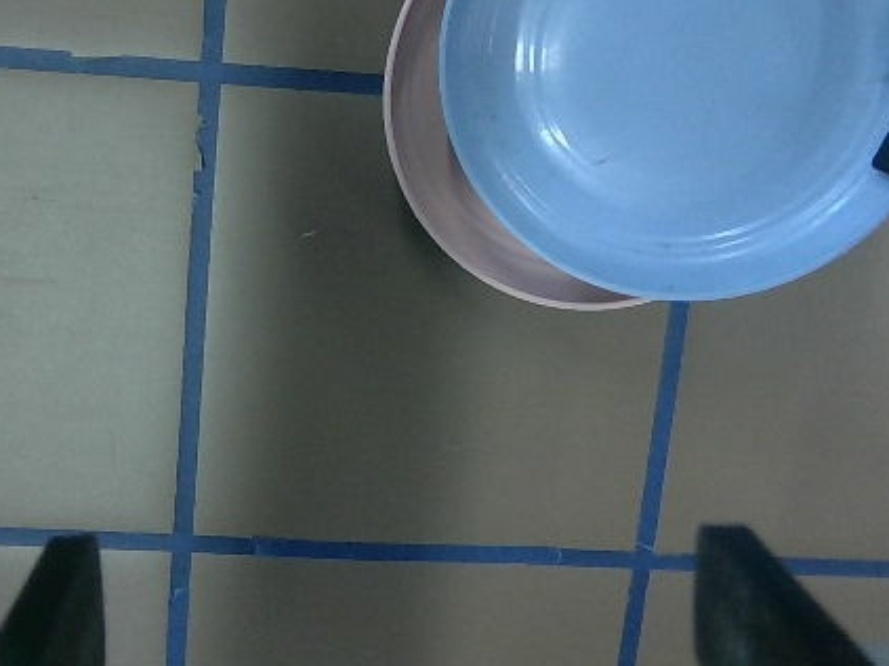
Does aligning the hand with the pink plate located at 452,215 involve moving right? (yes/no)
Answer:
yes
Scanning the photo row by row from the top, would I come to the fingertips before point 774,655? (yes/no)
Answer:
Yes.
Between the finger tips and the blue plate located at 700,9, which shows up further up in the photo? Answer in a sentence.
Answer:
The blue plate located at 700,9 is further up in the photo.
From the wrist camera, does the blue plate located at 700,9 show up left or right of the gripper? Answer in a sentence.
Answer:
The side of the gripper that the blue plate located at 700,9 is on is the right.
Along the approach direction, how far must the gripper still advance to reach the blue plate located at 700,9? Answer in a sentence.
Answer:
Looking down the gripper's axis, the fingertips are behind the blue plate located at 700,9 by 25 cm.
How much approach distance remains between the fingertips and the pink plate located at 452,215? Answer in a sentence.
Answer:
Along the gripper's pointing direction, the pink plate located at 452,215 lies ahead of the fingertips by 31 cm.
